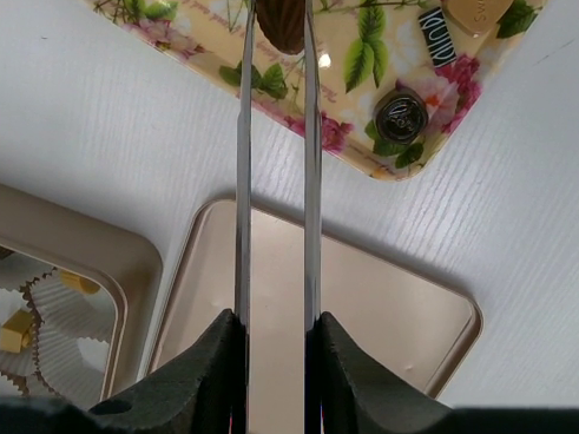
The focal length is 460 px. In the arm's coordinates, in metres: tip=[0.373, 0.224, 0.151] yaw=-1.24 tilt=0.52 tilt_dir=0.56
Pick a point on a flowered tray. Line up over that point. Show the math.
Flowered tray: pixel (374, 53)
Spot straight below the gripper: (310, 212)
Gap right in the picture ≈ 0.030 m
Gap up in the picture ≈ 0.085 m
Picture right, in the arm's axes = (cos(yaw), sin(yaw)) = (cos(-1.24), sin(-1.24)) = (0.325, -0.946)
Picture up, in the arm's axes = (-sin(yaw), cos(yaw)) = (0.946, 0.325)
Move = gap right · picture right + gap up · picture up = 0.030 · (0.325, -0.946) + 0.085 · (0.946, 0.325) = (0.090, -0.001) m
New position = tip + move = (0.373, 0.224) + (0.090, -0.001) = (0.463, 0.223) m
Length of the move = √(0.090² + (-0.001)²) = 0.090 m
Lined up to begin with (within 0.02 m)? 0.090 ≥ 0.02, so no
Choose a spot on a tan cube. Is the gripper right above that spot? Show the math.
Tan cube: pixel (15, 334)
Spot straight below the gripper: (310, 212)
Gap right in the picture ≈ -0.194 m
Gap up in the picture ≈ -0.087 m
Picture right, in the arm's axes = (cos(yaw), sin(yaw)) = (cos(-1.24), sin(-1.24)) = (0.325, -0.946)
Picture up, in the arm's axes = (-sin(yaw), cos(yaw)) = (0.946, 0.325)
Move = gap right · picture right + gap up · picture up = -0.194 · (0.325, -0.946) + (-0.087) · (0.946, 0.325) = (-0.145, 0.155) m
New position = tip + move = (0.373, 0.224) + (-0.145, 0.155) = (0.228, 0.379) m
Length of the move = √((-0.145)² + 0.155²) = 0.212 m
Lined up (within 0.02 m)? 0.212 ≥ 0.02, so no
